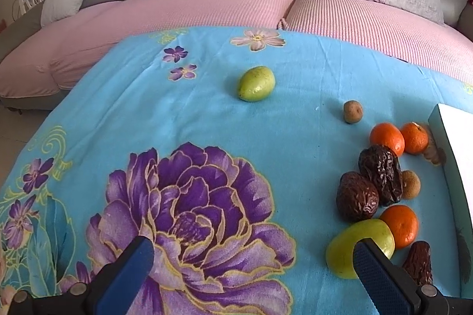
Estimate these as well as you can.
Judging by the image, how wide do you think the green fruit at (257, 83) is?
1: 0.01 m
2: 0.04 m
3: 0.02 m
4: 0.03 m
2
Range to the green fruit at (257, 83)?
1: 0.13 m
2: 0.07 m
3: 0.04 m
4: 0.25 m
4
